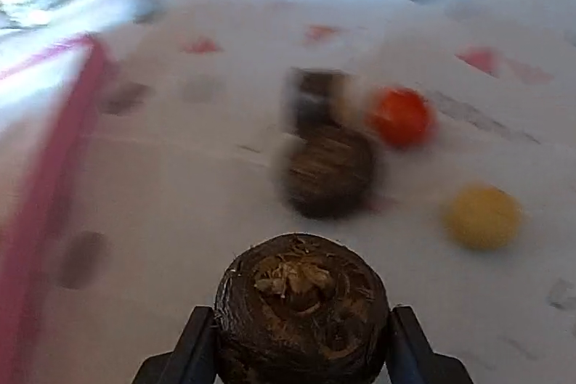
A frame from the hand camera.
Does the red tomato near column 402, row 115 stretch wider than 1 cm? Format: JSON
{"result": true}

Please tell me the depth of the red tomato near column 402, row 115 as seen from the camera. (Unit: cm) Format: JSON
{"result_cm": 19.8}

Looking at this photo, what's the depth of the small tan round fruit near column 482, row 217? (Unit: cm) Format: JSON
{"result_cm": 16.0}

